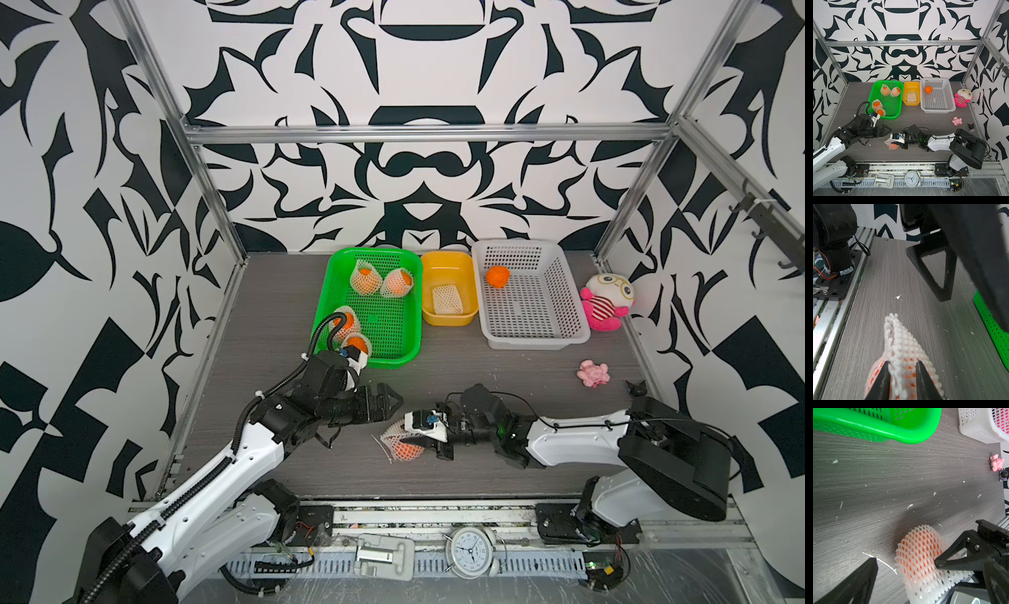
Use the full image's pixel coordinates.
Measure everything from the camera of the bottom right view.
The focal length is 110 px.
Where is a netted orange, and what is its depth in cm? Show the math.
Position in the image: (918, 553)
Edge pixels: (904, 537), (945, 591)
Size in pixels = √((945 - 904)² + (591 - 537)²) = 68 px
True size ≈ 9.7 cm
Depth = focal length · true size / size in pixels = 110 · 9.7 / 68 = 15.7 cm
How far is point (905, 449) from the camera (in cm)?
22.0
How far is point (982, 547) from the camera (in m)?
0.147
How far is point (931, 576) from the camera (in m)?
0.143
